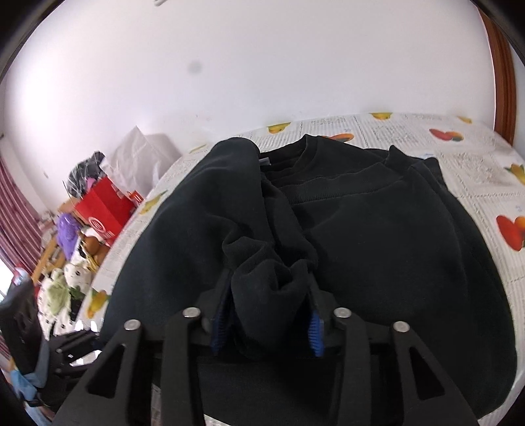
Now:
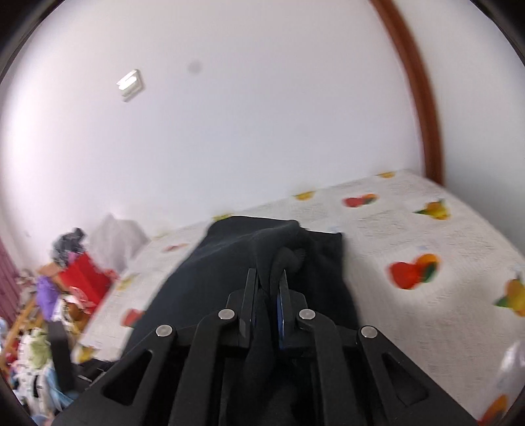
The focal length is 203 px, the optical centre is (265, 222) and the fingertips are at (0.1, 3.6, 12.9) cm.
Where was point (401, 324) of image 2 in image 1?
[515, 289]
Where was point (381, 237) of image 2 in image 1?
[481, 181]
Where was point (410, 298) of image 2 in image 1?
[519, 262]
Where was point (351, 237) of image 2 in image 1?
[451, 172]
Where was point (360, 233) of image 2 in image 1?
[459, 169]
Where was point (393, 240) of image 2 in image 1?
[493, 189]
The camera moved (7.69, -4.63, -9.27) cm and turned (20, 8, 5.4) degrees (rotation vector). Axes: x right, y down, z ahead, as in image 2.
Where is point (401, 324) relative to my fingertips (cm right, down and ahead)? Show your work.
Match in image 1: (515, 289)
Lens distortion: too large to triangulate
Depth by eye ≈ 16.1 cm
Right of the camera ≈ 14.7 cm
Down from the camera ≈ 11.0 cm
From the fingertips = (right, down, depth) - fingertips = (14.7, 11.0, 16.1) - (0.1, 3.6, 12.9) = (14.6, 7.4, 3.2) cm
If I closed now, would that point be between the fingertips? no
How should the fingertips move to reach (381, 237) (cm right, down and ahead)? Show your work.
Match in image 1: (481, 181)
Lens distortion: too large to triangulate
Depth by eye ≈ 29.2 cm
Right of the camera ≈ 19.0 cm
Down from the camera ≈ 2.4 cm
From the fingertips = (right, down, depth) - fingertips = (19.0, 2.4, 29.2) - (0.1, 3.6, 12.9) = (18.9, -1.2, 16.3) cm
If I closed now, would that point be between the fingertips? no
